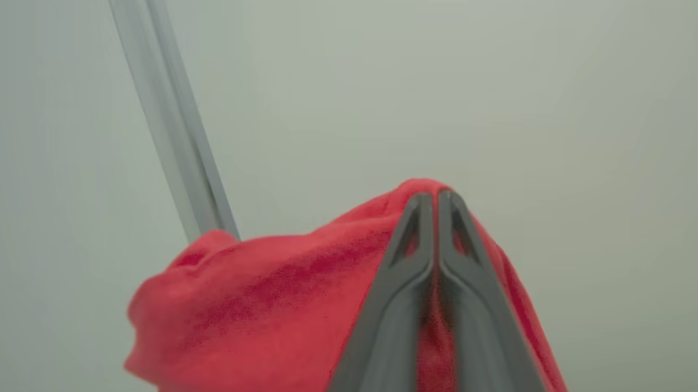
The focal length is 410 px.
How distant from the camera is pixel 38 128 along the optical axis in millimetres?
673

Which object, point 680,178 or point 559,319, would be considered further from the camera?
point 559,319

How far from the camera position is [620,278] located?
52.3 cm

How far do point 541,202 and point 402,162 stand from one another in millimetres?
212

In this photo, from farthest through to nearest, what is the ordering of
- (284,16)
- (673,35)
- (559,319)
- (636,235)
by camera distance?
1. (284,16)
2. (559,319)
3. (636,235)
4. (673,35)

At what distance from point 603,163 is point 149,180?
0.649 metres

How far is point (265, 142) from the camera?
2.316 ft

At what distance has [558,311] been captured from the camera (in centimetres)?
57.2

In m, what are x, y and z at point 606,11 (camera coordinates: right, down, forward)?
(0.319, -0.232, 0.454)

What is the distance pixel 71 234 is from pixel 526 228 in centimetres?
60.7

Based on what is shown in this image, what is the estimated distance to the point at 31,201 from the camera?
0.576 m

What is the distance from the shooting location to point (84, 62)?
639 mm

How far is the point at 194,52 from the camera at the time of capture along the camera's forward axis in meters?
0.715

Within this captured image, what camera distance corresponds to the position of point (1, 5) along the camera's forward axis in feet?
2.071

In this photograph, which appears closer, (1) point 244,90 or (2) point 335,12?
(2) point 335,12

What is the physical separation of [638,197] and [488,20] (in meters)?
0.312

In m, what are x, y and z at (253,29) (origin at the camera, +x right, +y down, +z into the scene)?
(-0.149, -0.262, 0.658)

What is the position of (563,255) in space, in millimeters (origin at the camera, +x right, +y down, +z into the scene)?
(307, 87, 549)

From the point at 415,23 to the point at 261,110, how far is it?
0.946 ft

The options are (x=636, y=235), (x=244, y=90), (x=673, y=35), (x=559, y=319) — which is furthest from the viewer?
(x=244, y=90)

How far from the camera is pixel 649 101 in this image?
0.457 meters

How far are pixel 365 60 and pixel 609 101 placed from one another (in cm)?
34.4

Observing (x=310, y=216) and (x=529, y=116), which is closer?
(x=529, y=116)
